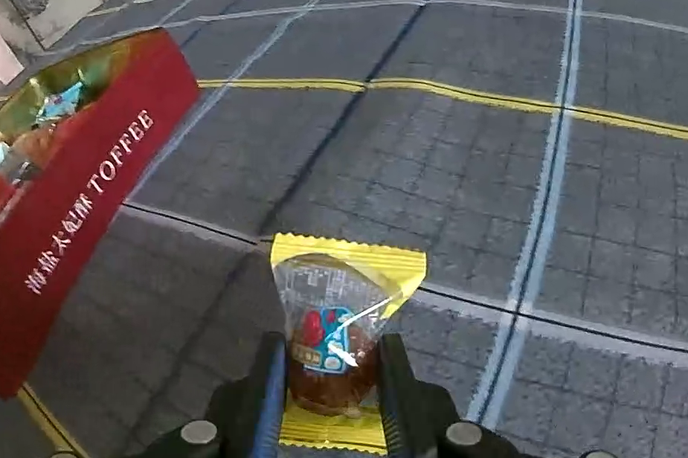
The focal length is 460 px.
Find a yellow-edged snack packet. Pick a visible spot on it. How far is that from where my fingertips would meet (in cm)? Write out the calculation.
Where the fingertips would meet: at (333, 351), depth ≈ 12.9 cm
Yellow-edged snack packet: at (339, 288), depth ≈ 12.0 cm
Ahead = object depth - fingertip depth = 12.0 - 12.9 = -0.9 cm
Right of the fingertips ≈ 0.2 cm
Down from the fingertips ≈ -2.0 cm
Total distance = sqrt(ahead^2 + right^2 + down^2) = sqrt((-0.9)^2 + 0.2^2 + (-2.0)^2) = 2.2 cm
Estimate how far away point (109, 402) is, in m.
0.15
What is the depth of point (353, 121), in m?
0.22
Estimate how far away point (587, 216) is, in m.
0.15
